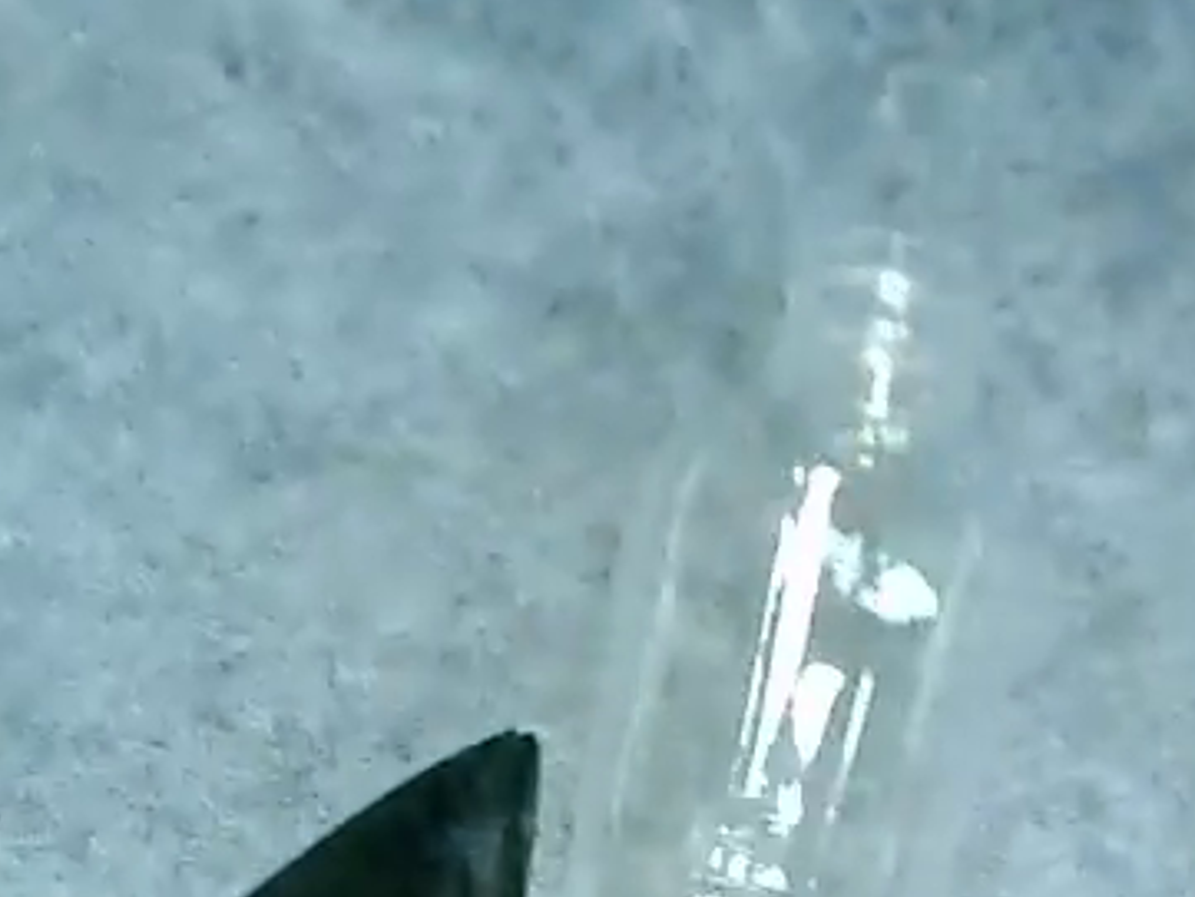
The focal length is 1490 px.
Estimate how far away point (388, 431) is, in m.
0.173
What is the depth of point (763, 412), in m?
0.163
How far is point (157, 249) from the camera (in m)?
0.168
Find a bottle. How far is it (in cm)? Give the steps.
Position in the image: (756, 802)
Edge pixels: (602, 708), (920, 749)
Span in the image = sqrt((920 - 602)**2 + (749 - 708)**2) = 321 px
Actual span ~ 3.9 cm
Depth = focal length * actual span / span in the image = 1490 * 3.9 / 321 = 18.1 cm
